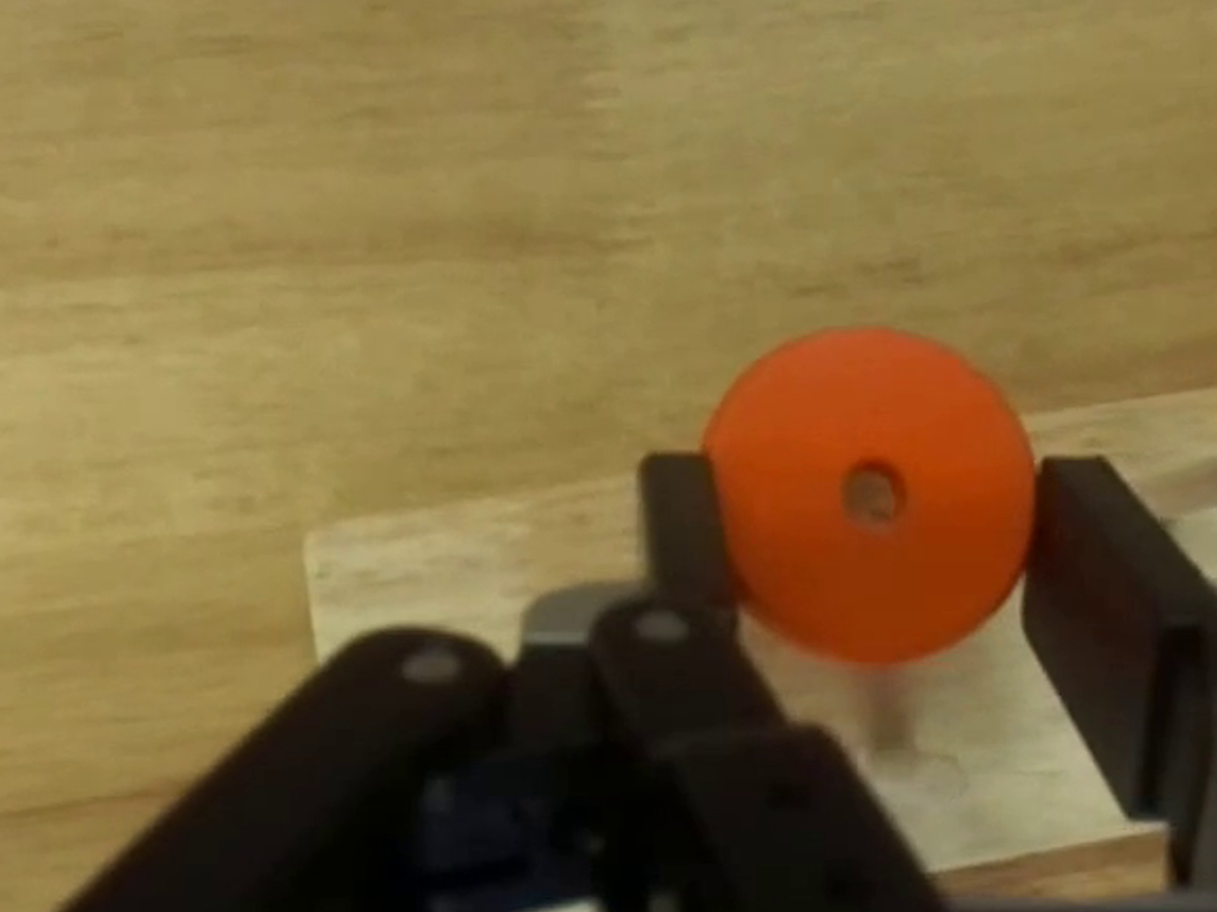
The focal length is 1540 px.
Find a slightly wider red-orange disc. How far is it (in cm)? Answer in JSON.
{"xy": [864, 442], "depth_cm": 16.0}
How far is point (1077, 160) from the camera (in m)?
0.218
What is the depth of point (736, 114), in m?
0.215
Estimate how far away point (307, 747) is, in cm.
10.8
